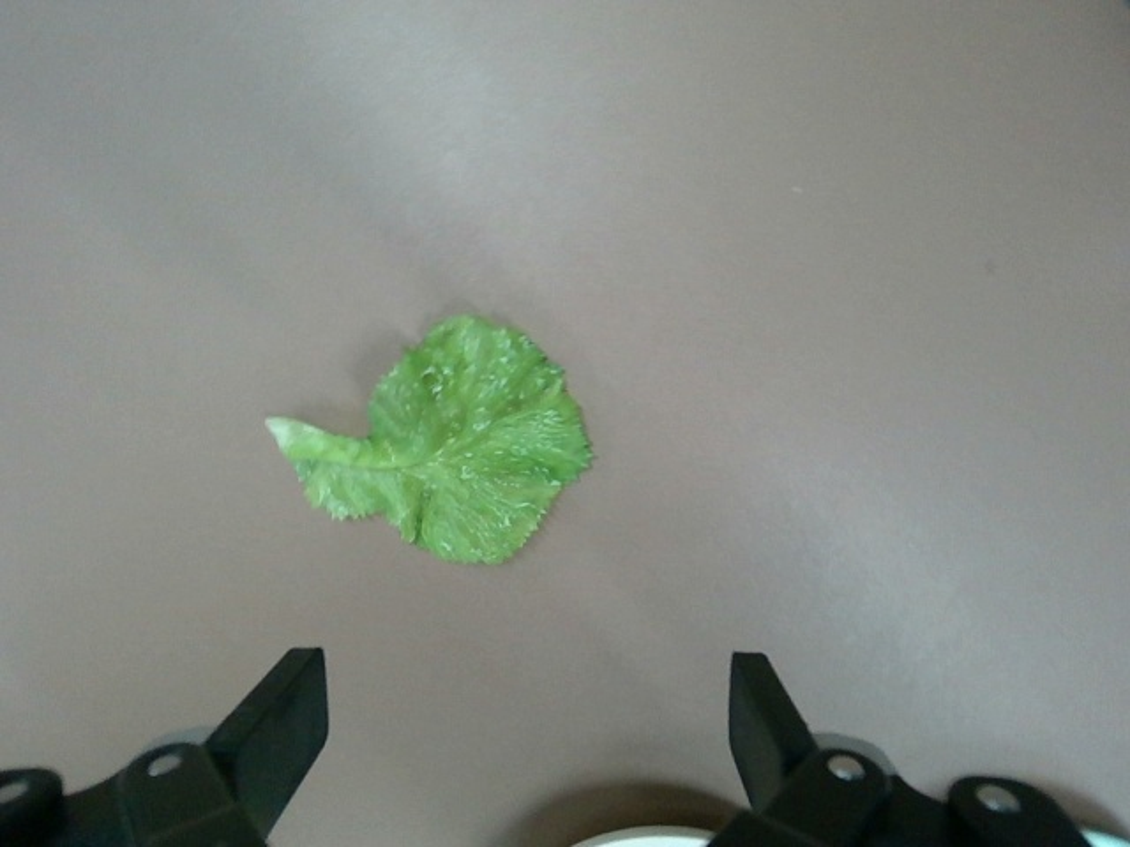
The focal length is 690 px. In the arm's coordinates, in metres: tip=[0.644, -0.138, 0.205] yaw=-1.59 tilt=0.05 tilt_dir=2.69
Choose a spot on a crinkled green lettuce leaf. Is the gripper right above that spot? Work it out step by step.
Crinkled green lettuce leaf: at (477, 442)
Spot straight below the gripper: (560, 493)
Gap right in the picture: about -0.043 m
Gap up in the picture: about 0.030 m
Picture right, in the arm's axes = (cos(yaw), sin(yaw)) = (cos(-1.59), sin(-1.59)) = (-0.019, -1.000)
Picture up, in the arm's axes = (-sin(yaw), cos(yaw)) = (1.000, -0.019)
Move = gap right * picture right + gap up * picture up = -0.043 * (-0.019, -1.000) + 0.030 * (1.000, -0.019) = (0.031, 0.042) m
New position = tip + move = (0.644, -0.138) + (0.031, 0.042) = (0.675, -0.096) m
Length of the move = sqrt(0.031^2 + 0.042^2) = 0.052 m
Lined up (within 0.02 m)? 0.052 >= 0.02, so no
